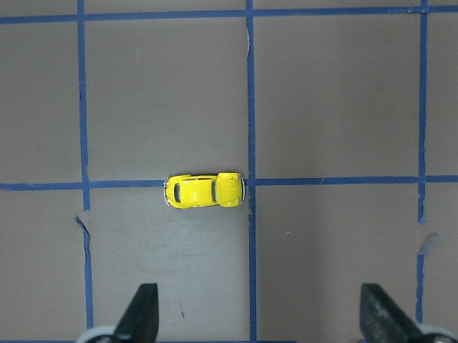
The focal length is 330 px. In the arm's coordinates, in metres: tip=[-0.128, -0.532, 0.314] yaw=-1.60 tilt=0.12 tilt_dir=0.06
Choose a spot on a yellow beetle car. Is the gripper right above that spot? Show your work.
Yellow beetle car: pixel (188, 191)
Going straight down, the gripper lands at: (244, 213)
Offset right in the image ≈ -0.075 m
Offset up in the image ≈ 0.036 m
Image right, in the arm's axes = (cos(yaw), sin(yaw)) = (cos(-1.60), sin(-1.60)) = (-0.029, -1.000)
Image up, in the arm's axes = (-sin(yaw), cos(yaw)) = (1.000, -0.029)
Move = offset right · image right + offset up · image up = -0.075 · (-0.029, -1.000) + 0.036 · (1.000, -0.029) = (0.038, 0.074) m
New position = tip + move = (-0.128, -0.532) + (0.038, 0.074) = (-0.090, -0.458) m
Length of the move = √(0.038² + 0.074²) = 0.083 m
Lined up (within 0.02 m)? 0.083 ≥ 0.02, so no
